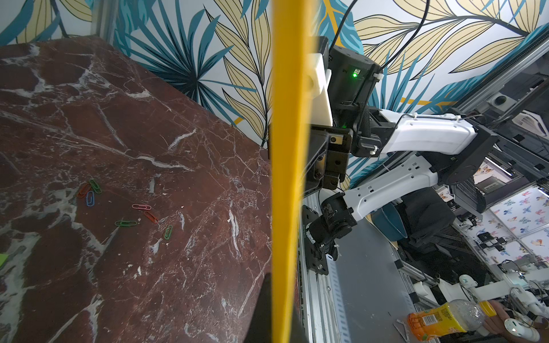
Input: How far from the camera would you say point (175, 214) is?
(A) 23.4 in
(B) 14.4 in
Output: (B)
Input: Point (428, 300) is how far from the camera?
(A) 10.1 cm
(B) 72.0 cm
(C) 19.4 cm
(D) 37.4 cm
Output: (B)
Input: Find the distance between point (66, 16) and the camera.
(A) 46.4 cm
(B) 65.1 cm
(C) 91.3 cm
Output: (A)
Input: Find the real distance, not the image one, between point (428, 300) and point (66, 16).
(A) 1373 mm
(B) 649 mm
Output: (A)
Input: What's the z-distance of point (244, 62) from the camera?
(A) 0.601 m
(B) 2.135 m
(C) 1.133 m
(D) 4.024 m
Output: (A)
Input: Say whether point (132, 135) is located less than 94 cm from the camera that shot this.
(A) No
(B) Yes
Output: (B)
